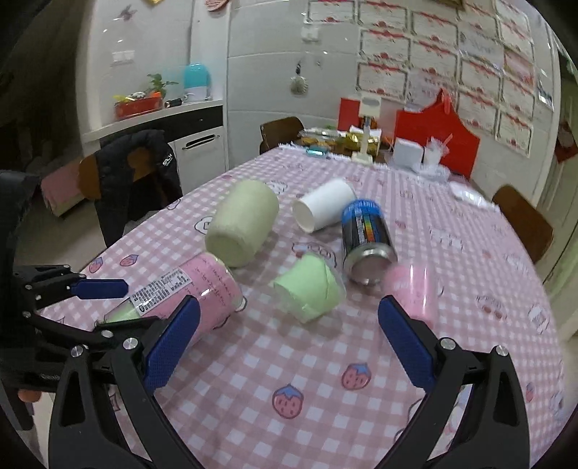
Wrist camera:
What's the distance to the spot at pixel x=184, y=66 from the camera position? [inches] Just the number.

43.8

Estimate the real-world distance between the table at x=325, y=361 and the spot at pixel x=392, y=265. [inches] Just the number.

4.9

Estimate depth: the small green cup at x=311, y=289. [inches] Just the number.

7.7

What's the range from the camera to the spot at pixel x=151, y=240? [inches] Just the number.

12.1

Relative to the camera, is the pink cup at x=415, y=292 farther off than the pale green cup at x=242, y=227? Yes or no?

no

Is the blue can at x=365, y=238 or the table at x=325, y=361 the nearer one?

table

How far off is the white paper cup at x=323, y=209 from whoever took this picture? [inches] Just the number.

12.6

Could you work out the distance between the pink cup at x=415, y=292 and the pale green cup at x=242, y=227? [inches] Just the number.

7.7

